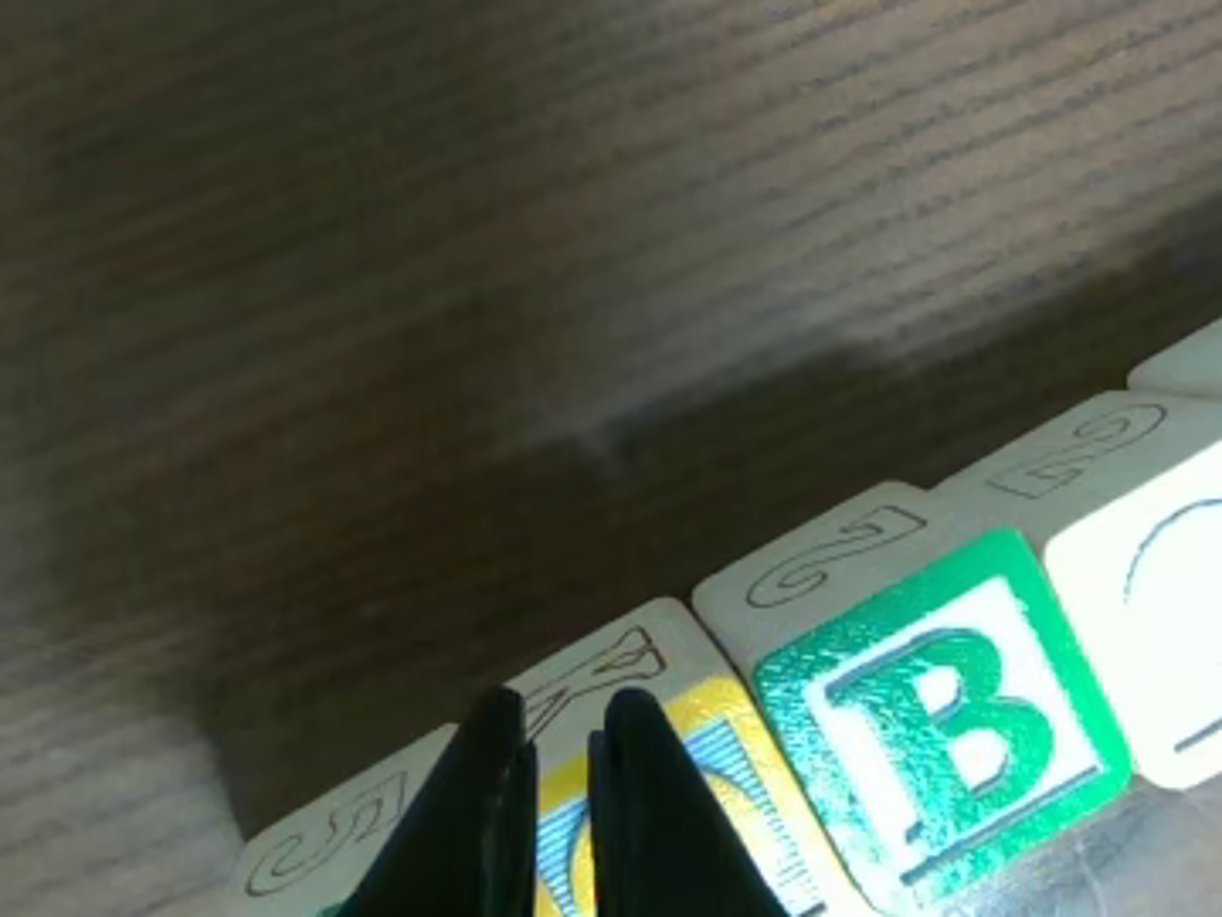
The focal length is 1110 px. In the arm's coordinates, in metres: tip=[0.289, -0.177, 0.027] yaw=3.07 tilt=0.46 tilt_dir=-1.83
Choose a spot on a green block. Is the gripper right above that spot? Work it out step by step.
Green block: pixel (935, 704)
Where the gripper would land: (517, 644)
Error right in the picture ≈ 0.039 m
Error up in the picture ≈ 0.001 m
Picture right, in the arm's axes = (cos(yaw), sin(yaw)) = (cos(3.07), sin(3.07)) = (-0.997, 0.072)
Picture up, in the arm's axes = (-sin(yaw), cos(yaw)) = (-0.072, -0.997)
Move = error right × picture right + error up × picture up = 0.039 × (-0.997, 0.072) + 0.001 × (-0.072, -0.997) = (-0.039, 0.002) m
Goal = tip + move = (0.289, -0.177) + (-0.039, 0.002) = (0.250, -0.175) m
Distance to move = √((-0.039)² + 0.002²) = 0.039 m
Lined up (within 0.02 m)? 0.039 ≥ 0.02, so no
